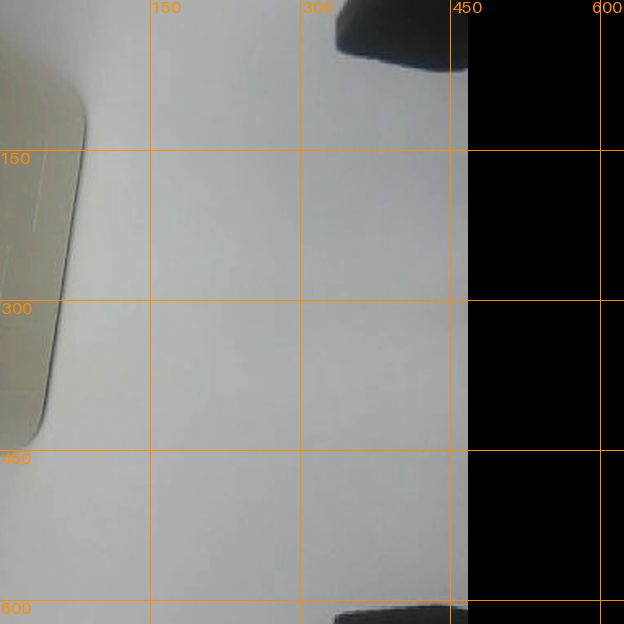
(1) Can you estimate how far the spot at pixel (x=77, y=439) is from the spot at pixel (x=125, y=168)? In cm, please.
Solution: Approximately 15.2 centimetres.
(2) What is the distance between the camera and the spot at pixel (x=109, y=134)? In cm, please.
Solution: Approximately 45.5 centimetres.
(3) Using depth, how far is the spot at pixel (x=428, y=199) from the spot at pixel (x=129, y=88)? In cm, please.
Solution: Approximately 18.3 centimetres.
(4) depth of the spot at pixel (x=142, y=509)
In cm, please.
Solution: Approximately 41.8 centimetres.
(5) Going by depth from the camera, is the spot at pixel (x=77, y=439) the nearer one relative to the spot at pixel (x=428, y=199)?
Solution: No.
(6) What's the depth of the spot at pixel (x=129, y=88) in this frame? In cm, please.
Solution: Approximately 45.1 centimetres.
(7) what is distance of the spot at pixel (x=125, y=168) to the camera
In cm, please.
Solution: Approximately 44.7 centimetres.
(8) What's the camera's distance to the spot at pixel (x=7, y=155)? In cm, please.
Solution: Approximately 40.1 centimetres.
